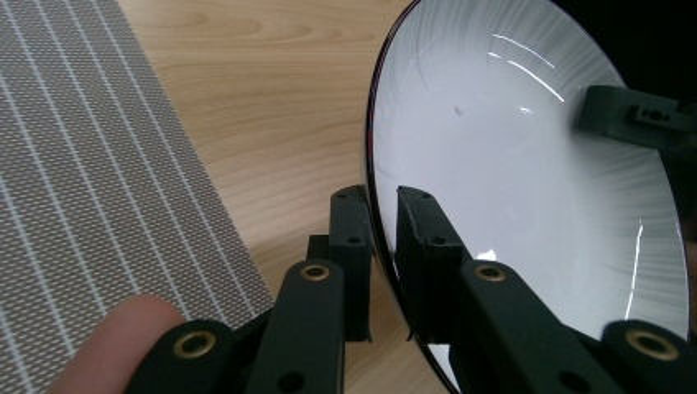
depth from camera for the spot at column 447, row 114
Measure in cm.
16.7cm
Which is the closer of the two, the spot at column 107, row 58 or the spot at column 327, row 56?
the spot at column 107, row 58
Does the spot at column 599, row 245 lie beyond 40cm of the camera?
no
